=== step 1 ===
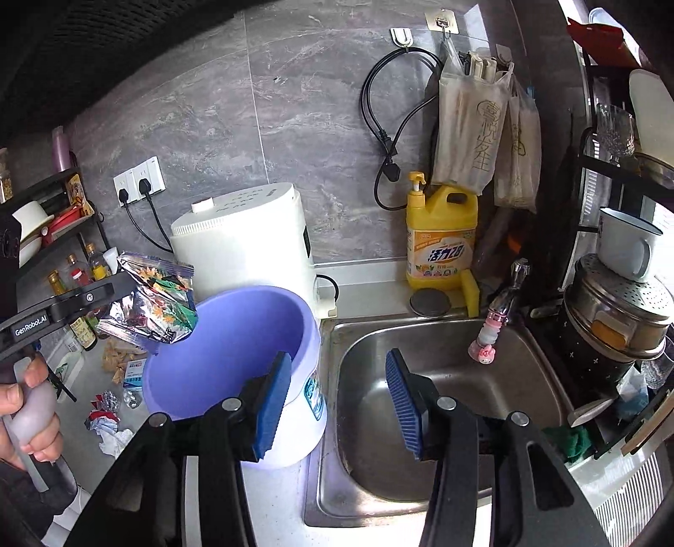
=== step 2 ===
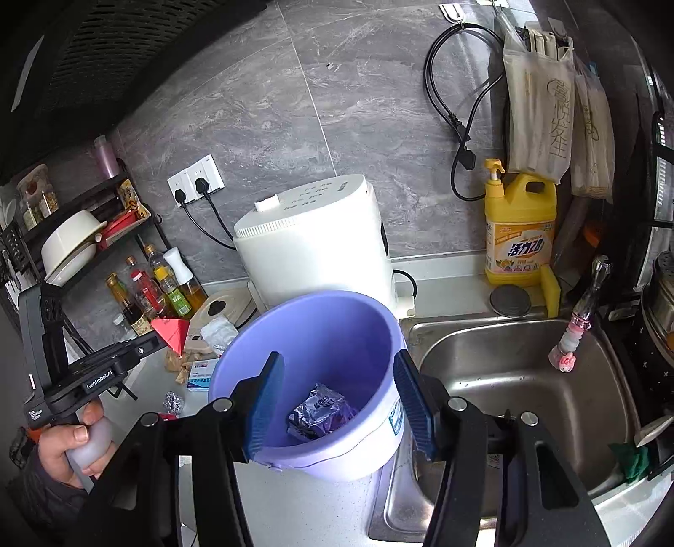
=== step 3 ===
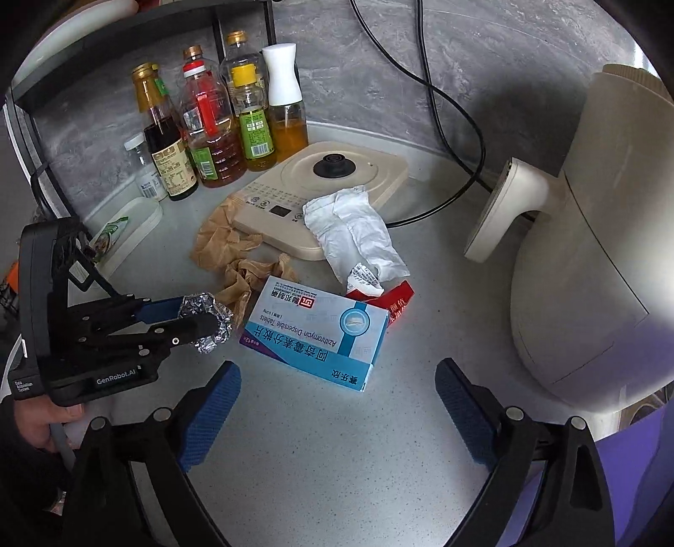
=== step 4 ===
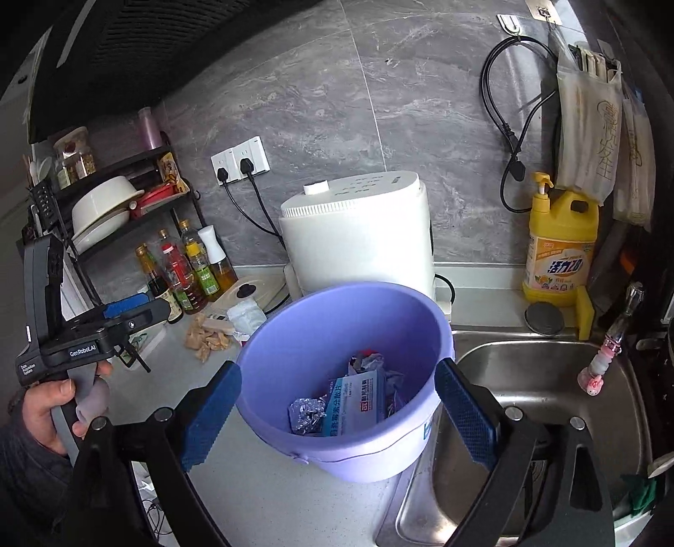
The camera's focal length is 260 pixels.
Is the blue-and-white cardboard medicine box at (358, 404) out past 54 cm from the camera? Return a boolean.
false
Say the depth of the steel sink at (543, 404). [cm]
35.3 cm
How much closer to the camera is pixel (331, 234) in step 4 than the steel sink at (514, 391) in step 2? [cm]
10.3 cm
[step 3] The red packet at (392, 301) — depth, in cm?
21.1 cm
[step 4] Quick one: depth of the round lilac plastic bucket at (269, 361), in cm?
26.4 cm
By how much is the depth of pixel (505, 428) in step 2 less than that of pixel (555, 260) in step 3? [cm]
7.4 cm
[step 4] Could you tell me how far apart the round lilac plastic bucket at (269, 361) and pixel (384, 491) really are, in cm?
20.1 cm
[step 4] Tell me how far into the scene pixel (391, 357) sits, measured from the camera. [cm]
30.4 cm
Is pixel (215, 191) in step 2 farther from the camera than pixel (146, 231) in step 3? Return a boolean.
true
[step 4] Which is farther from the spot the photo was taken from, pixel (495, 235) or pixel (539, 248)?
pixel (495, 235)
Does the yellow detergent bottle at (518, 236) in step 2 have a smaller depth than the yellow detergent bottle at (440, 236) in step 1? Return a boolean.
true
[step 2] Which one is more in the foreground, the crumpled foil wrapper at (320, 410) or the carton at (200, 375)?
the crumpled foil wrapper
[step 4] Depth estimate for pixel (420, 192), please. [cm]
29.5 cm
